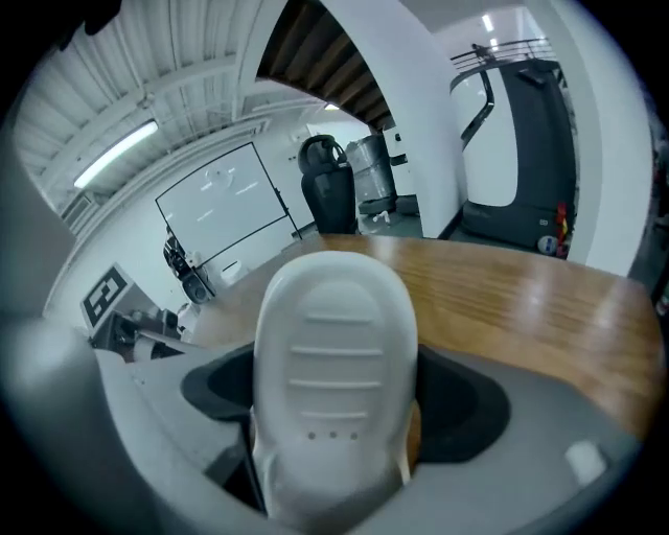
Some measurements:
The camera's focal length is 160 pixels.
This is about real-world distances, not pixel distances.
dist the spot at x=400, y=367 to the spot at x=345, y=139: 419.9 cm
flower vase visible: no
